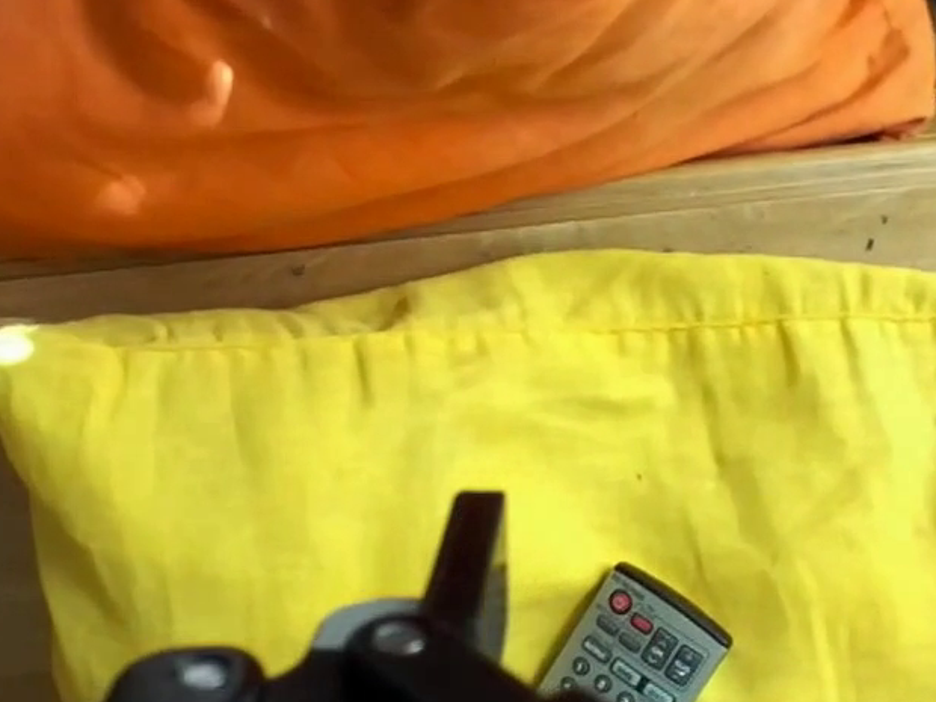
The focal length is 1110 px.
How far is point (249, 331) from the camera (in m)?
0.378
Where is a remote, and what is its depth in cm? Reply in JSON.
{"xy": [634, 654], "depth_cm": 40.2}
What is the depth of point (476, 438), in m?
0.402
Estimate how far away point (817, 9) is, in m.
0.406
